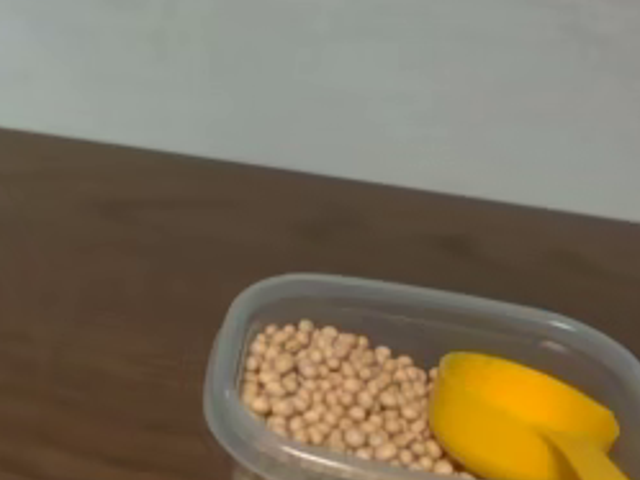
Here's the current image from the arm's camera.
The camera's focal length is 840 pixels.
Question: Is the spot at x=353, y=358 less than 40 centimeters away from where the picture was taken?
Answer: Yes.

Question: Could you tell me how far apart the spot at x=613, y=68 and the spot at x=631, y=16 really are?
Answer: They're about 3.5 centimeters apart.

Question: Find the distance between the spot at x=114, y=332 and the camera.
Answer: Roughly 41.4 centimeters from the viewpoint.

